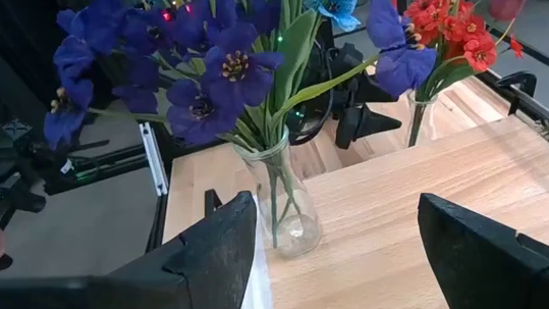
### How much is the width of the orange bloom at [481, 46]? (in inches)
Around 1.5 inches across.

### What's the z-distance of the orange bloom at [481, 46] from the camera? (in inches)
Roughly 15.1 inches from the viewpoint.

